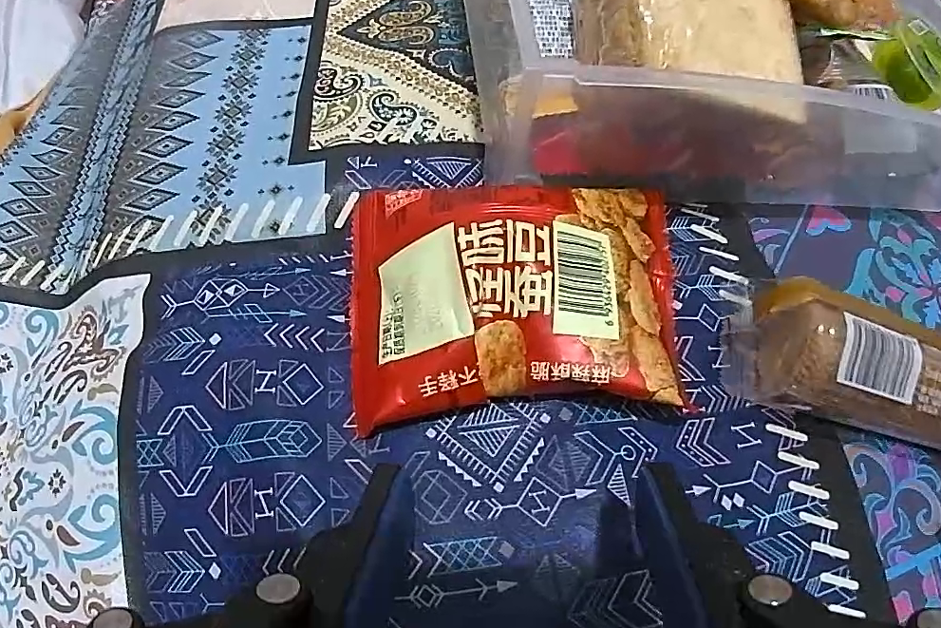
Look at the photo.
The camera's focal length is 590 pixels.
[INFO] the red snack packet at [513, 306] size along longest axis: 3.7 inches
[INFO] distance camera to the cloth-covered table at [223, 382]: 6.0 inches
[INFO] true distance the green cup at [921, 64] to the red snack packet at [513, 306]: 8.9 inches
